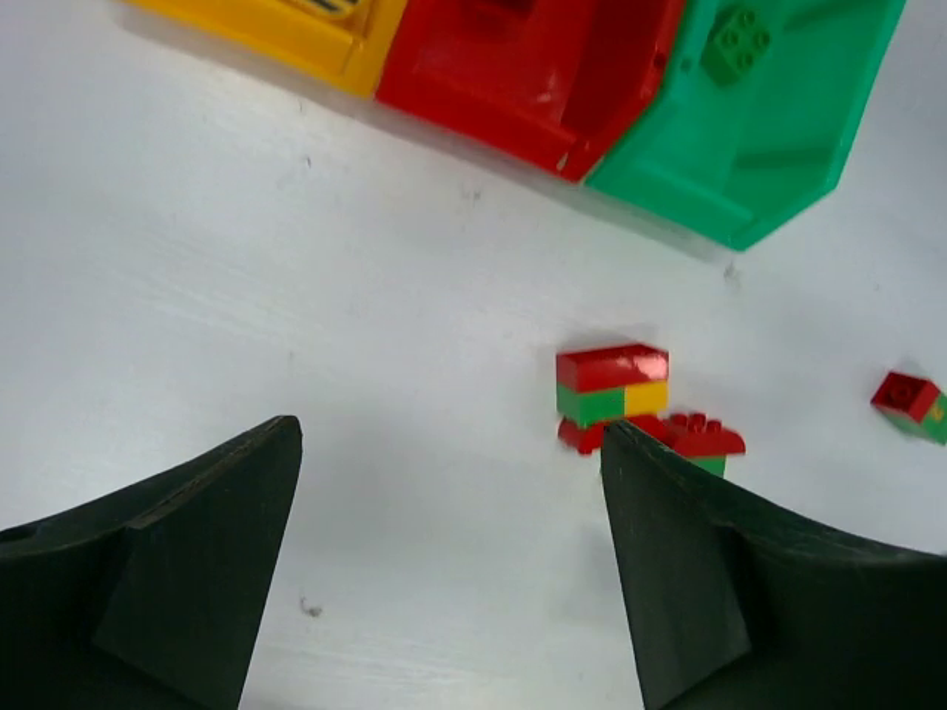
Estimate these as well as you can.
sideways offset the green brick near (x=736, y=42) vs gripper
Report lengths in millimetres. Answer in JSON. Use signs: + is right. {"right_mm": 160}
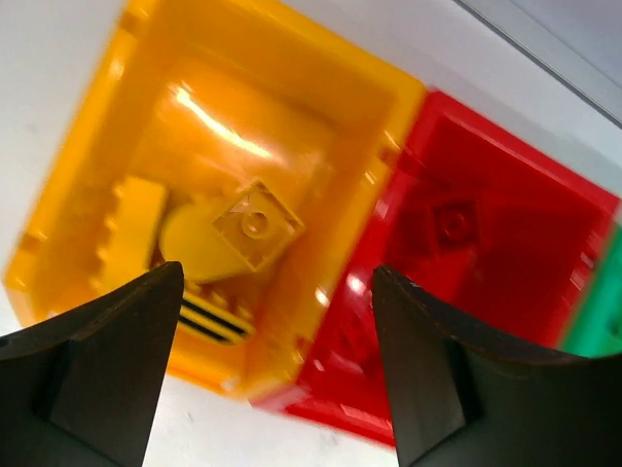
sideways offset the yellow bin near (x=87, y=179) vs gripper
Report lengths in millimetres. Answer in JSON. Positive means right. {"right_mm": -77}
